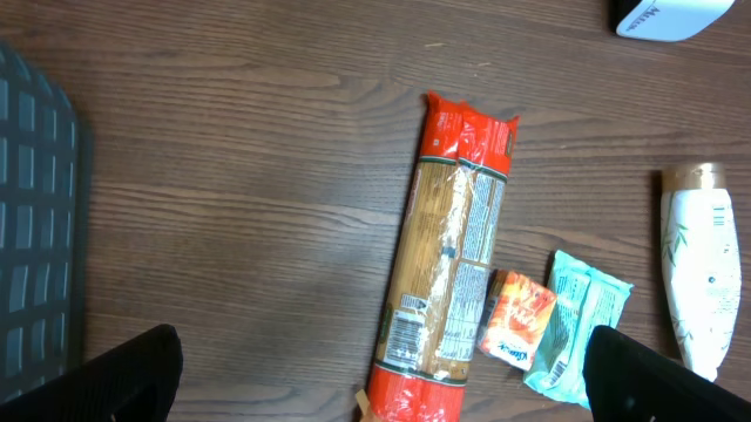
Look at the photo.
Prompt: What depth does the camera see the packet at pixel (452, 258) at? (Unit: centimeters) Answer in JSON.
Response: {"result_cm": 31.9}

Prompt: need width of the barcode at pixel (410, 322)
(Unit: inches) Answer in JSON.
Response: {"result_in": 1.1}

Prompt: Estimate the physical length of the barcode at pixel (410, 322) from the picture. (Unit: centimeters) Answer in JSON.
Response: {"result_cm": 4.3}

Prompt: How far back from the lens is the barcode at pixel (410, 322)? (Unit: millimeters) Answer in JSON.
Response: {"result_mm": 317}

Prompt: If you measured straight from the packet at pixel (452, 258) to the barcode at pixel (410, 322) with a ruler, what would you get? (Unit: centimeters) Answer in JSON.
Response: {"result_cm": 6.4}

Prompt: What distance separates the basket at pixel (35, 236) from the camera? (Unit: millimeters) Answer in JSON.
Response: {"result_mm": 248}

